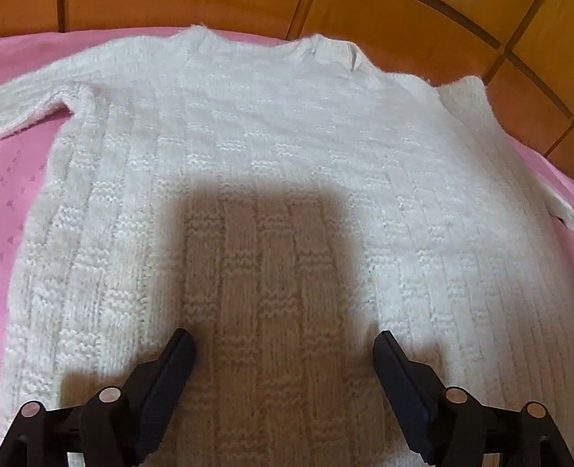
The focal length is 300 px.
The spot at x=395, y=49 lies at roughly 0.431m from the camera.
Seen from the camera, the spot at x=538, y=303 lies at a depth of 0.158m.
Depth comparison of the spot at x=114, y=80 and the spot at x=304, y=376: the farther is the spot at x=114, y=80.
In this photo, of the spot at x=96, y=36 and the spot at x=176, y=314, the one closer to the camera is the spot at x=176, y=314.
